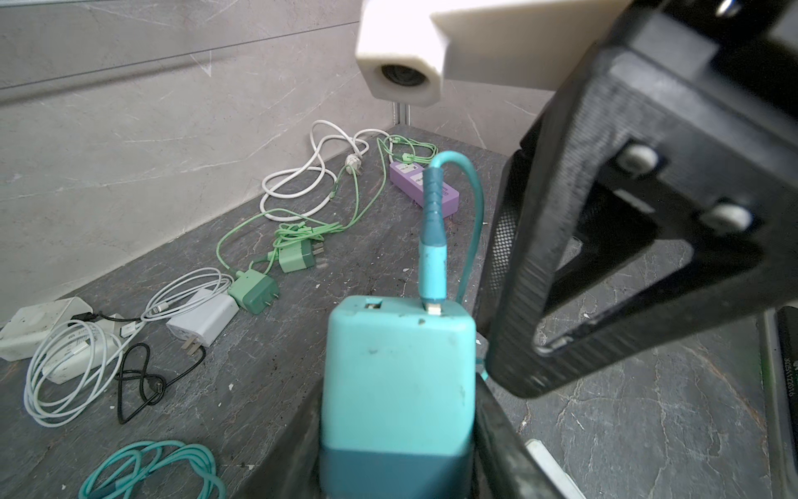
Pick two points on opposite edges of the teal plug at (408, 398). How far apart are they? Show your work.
Real span ≈ 4.0 cm
Opposite edges: (322, 395), (474, 402)
Span in pixels = √((474 - 322)² + (402 - 395)²) = 152 px
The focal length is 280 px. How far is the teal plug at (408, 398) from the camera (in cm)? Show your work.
Depth = focal length × real span / span in pixels = 280 × 4.0 / 152 = 7.4 cm
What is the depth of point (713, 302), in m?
0.063
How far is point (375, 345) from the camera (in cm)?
7.3
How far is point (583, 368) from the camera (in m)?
0.074
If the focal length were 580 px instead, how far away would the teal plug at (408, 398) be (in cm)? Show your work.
Depth = focal length × real span / span in pixels = 580 × 4.0 / 152 = 15.3 cm
